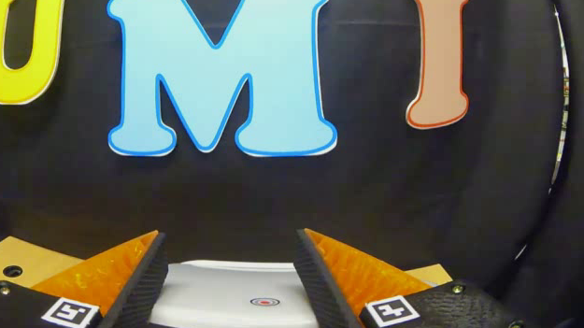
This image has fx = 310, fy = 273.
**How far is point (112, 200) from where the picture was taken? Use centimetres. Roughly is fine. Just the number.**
46

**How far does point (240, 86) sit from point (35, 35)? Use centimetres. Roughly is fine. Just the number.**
40

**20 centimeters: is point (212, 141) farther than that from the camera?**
Yes.

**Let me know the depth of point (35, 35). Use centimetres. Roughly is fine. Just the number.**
32

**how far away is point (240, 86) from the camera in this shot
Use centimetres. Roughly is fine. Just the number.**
39

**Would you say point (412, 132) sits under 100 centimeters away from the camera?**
Yes.

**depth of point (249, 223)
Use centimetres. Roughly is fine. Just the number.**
49

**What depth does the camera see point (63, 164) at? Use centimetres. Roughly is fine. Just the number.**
42

